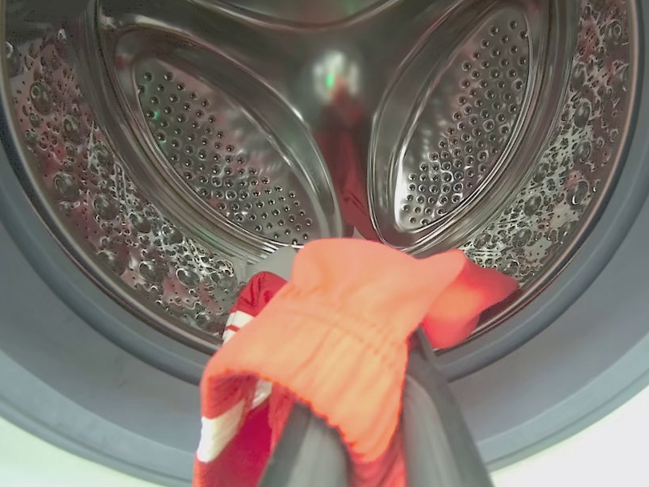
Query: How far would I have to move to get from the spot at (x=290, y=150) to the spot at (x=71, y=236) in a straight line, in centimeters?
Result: 27.4cm.
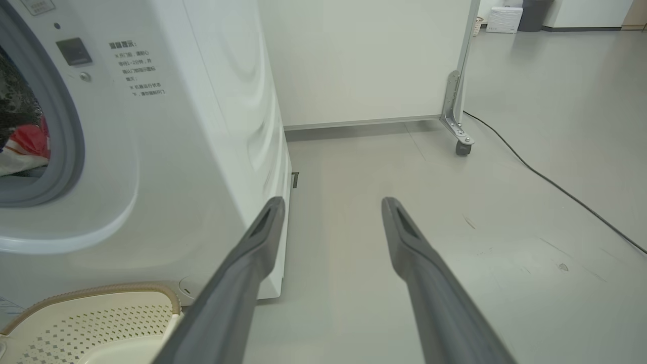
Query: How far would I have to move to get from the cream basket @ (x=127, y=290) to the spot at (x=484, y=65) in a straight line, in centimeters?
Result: 209.1cm.
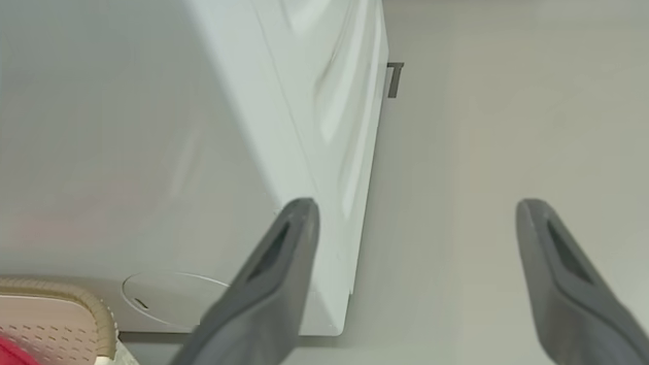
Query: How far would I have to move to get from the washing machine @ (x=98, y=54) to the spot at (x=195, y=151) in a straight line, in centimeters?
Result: 6.5cm.
